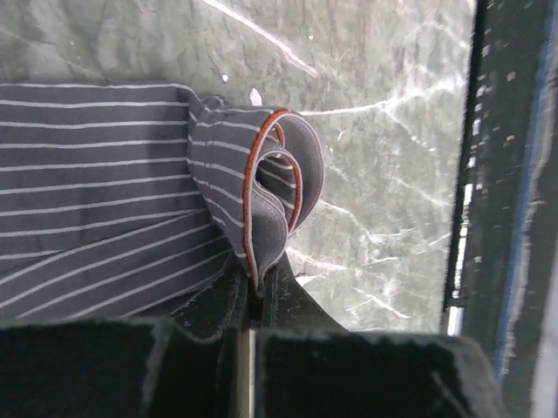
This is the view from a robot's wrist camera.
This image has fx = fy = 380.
You're trying to reach the thin grey pinstriped cloth underwear near x=99, y=191. Move left or right? Reply in plain English. Left, as far as I can tell.
What's the depth of the thin grey pinstriped cloth underwear near x=99, y=191 in this frame? Reply in plain English. It's about 13 centimetres away.
